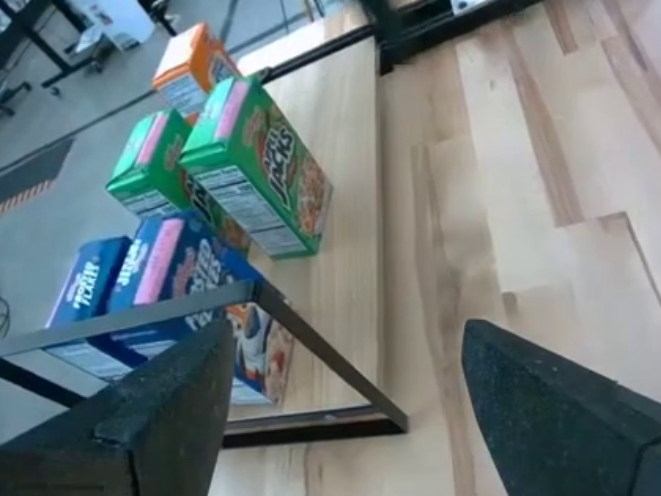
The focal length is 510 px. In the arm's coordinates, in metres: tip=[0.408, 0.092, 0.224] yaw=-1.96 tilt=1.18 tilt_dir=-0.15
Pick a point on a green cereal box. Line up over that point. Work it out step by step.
Green cereal box: at (247, 159)
Spot straight below the gripper: below the image
Offset right in the image ~ -0.094 m
Offset up in the image ~ 0.213 m
Image right, in the arm's axes = (cos(yaw), sin(yaw)) = (cos(-1.96), sin(-1.96)) = (-0.379, -0.925)
Image up, in the arm's axes = (-sin(yaw), cos(yaw)) = (0.925, -0.379)
Move = offset right * image right + offset up * image up = -0.094 * (-0.379, -0.925) + 0.213 * (0.925, -0.379) = (0.233, 0.006) m
Goal = tip + move = (0.408, 0.092) + (0.233, 0.006) = (0.641, 0.098) m
Distance to move = sqrt(0.233**2 + 0.006**2) = 0.233 m
Lined up to begin with (within 0.02 m)? 0.233 >= 0.02, so no
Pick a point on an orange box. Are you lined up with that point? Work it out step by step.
Orange box: at (195, 65)
Spot straight below the gripper: below the image
Offset right in the image ~ -0.144 m
Offset up in the image ~ 0.353 m
Image right, in the arm's axes = (cos(yaw), sin(yaw)) = (cos(-1.96), sin(-1.96)) = (-0.379, -0.925)
Image up, in the arm's axes = (-sin(yaw), cos(yaw)) = (0.925, -0.379)
Move = offset right * image right + offset up * image up = -0.144 * (-0.379, -0.925) + 0.353 * (0.925, -0.379) = (0.381, -0.001) m
Goal = tip + move = (0.408, 0.092) + (0.381, -0.001) = (0.789, 0.091) m
Distance to move = sqrt(0.381**2 + (-0.001)**2) = 0.381 m
Lined up (within 0.02 m)? 0.381 >= 0.02, so no
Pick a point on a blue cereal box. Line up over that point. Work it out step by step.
Blue cereal box: at (181, 263)
Spot straight below the gripper: below the image
Offset right in the image ~ -0.123 m
Offset up in the image ~ 0.125 m
Image right, in the arm's axes = (cos(yaw), sin(yaw)) = (cos(-1.96), sin(-1.96)) = (-0.379, -0.925)
Image up, in the arm's axes = (-sin(yaw), cos(yaw)) = (0.925, -0.379)
Move = offset right * image right + offset up * image up = -0.123 * (-0.379, -0.925) + 0.125 * (0.925, -0.379) = (0.162, 0.066) m
Goal = tip + move = (0.408, 0.092) + (0.162, 0.066) = (0.570, 0.158) m
Distance to move = sqrt(0.162**2 + 0.066**2) = 0.175 m
Lined up to begin with (within 0.02 m)? 0.175 >= 0.02, so no
